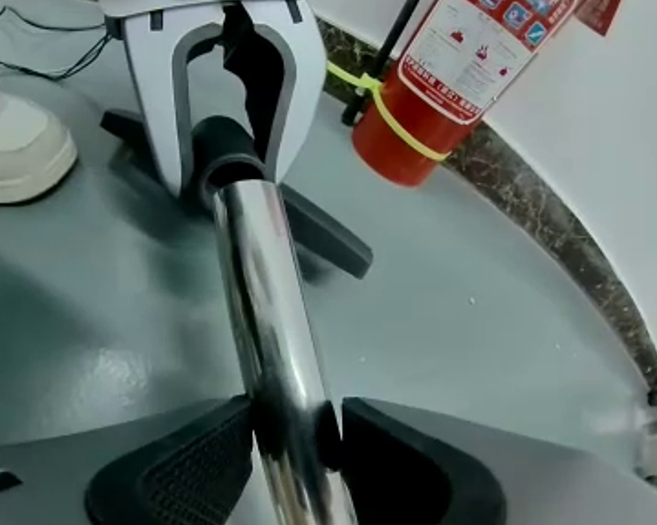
The depth of the shiny chrome wand tube at 257,269 is 4.0 inches.
Along the camera's viewing axis, the surface at 103,304 is 6.3 inches out.
The z-distance from the camera to the surface at 220,396 is 6.9 inches.
The z-distance from the camera to the surface at 209,194 is 5.5 inches.
The distance of the surface at 507,366 from the shiny chrome wand tube at 257,269 is about 14.6 inches.
Between the surface at 209,194 and the surface at 103,425, the distance is 6.5 inches.
Relative to the surface at 268,361, the surface at 507,366 is further back by 9.0 inches.
The distance of the surface at 220,396 from the surface at 268,361 is about 4.4 inches.
